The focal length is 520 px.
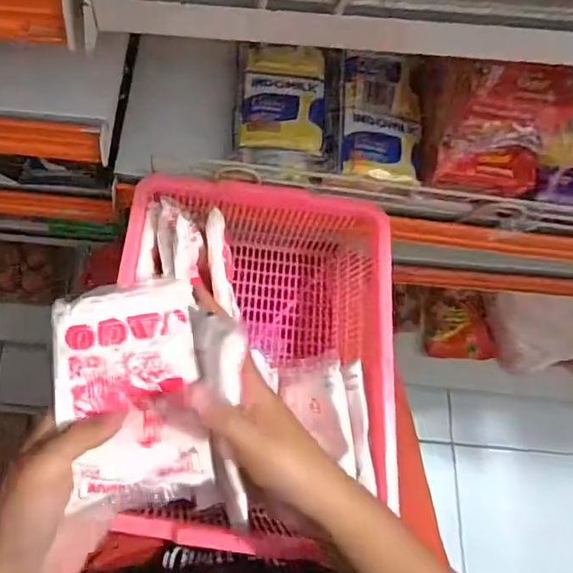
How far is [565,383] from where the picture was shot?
1.09 meters

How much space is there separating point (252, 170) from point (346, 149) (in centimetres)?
8.7

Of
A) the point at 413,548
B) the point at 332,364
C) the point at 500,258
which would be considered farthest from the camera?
the point at 500,258

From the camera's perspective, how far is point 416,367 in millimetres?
1093

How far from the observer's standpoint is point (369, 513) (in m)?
0.34

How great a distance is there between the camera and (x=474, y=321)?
103.8 cm

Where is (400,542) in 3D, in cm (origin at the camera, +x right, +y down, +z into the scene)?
(6.1, 14.7, 34.8)

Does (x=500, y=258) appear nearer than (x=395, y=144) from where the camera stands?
No

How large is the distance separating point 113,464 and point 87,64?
13.32 inches

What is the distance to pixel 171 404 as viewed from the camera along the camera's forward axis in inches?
12.24

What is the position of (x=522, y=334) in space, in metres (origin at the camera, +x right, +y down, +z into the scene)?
(0.394, 0.074, 1.035)

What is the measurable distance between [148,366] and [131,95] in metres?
0.33

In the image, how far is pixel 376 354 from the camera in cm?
47.4

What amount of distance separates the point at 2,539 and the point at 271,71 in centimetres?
43.1

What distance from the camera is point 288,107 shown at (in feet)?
1.60

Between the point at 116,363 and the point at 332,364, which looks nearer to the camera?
the point at 116,363

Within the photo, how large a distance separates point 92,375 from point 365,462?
0.24 metres

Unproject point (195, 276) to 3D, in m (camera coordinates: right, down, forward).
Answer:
(-0.082, -0.010, 0.458)

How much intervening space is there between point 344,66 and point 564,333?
28.03 inches

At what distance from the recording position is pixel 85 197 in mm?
533

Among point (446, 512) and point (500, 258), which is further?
point (446, 512)

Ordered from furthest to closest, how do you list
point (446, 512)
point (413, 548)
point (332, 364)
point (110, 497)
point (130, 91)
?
point (446, 512) > point (130, 91) > point (332, 364) > point (413, 548) > point (110, 497)

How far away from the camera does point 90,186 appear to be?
1.630 feet
